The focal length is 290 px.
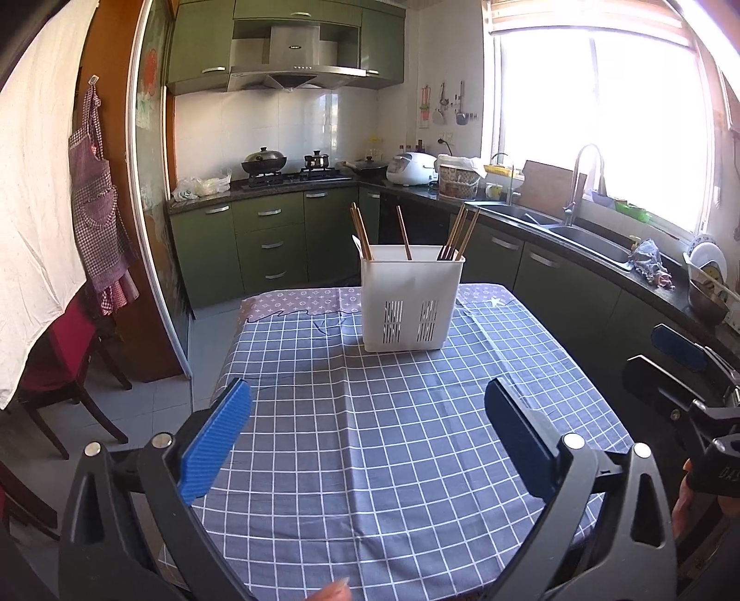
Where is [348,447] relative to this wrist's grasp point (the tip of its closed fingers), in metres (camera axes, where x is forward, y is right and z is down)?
(0.169, -0.022, 0.133)

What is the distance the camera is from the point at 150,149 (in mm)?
1006

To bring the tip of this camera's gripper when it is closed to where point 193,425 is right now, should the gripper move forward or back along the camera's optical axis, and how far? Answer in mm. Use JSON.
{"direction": "back", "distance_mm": 58}

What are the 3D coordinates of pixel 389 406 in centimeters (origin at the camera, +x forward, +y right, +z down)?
(35.7, 2.8, 13.7)

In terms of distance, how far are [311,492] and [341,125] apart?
99.38 inches

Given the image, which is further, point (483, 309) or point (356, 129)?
point (356, 129)

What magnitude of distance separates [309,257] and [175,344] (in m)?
1.106

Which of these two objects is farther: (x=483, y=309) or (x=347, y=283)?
(x=347, y=283)

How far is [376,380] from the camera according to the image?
0.399 m

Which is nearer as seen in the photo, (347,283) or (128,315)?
(128,315)

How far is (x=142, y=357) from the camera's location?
3.696ft

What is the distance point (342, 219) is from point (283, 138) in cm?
86.9

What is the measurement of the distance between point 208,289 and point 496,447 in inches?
74.22

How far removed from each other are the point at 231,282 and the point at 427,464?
1.810 m

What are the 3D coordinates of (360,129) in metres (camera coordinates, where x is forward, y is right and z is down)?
(2.177, -0.058, -1.531)

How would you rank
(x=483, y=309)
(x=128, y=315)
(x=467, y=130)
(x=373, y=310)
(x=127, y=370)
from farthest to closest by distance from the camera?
(x=467, y=130) > (x=127, y=370) > (x=128, y=315) > (x=483, y=309) > (x=373, y=310)

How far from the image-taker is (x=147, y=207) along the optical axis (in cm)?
98.4

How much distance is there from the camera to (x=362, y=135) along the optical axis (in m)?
2.213

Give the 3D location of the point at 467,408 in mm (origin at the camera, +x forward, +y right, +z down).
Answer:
(350, 136, 143)

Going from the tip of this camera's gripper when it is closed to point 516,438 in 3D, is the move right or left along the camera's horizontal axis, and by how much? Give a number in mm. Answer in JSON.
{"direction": "right", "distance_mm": 52}

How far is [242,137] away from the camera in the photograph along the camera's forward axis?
1.759m

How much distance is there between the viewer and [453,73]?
1437mm

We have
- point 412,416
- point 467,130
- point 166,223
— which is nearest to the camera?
point 412,416

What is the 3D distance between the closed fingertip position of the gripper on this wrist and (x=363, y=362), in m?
0.307

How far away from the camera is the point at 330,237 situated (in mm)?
1985

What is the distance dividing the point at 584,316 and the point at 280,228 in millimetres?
1726

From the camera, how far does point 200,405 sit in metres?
1.140
